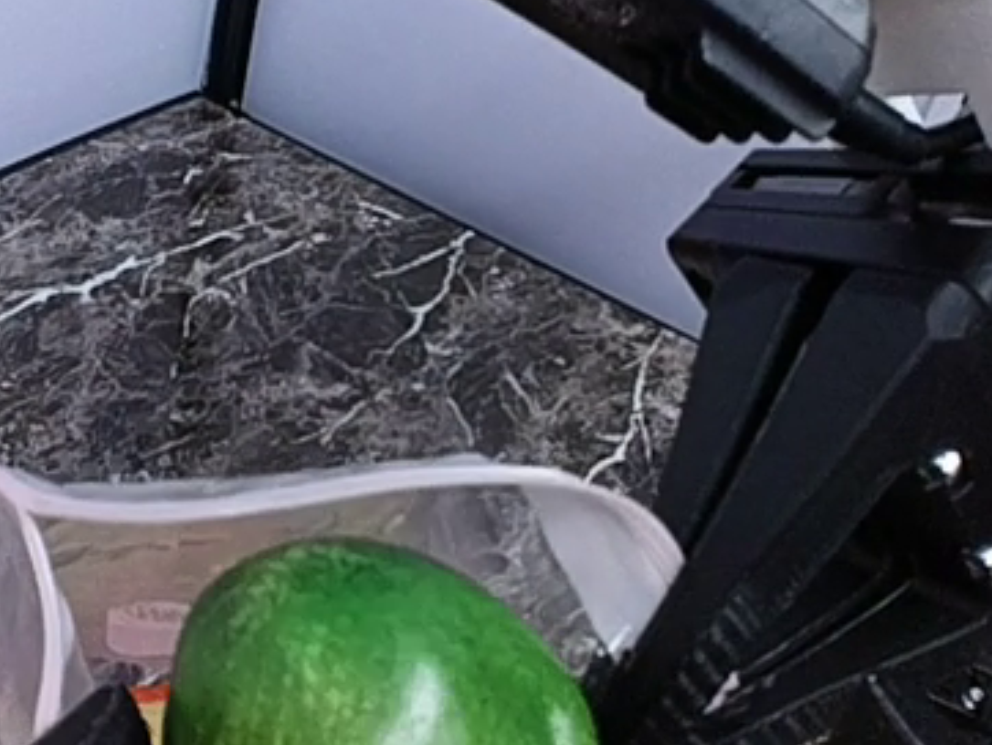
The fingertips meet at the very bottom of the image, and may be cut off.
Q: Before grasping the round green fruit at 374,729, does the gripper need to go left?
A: Yes
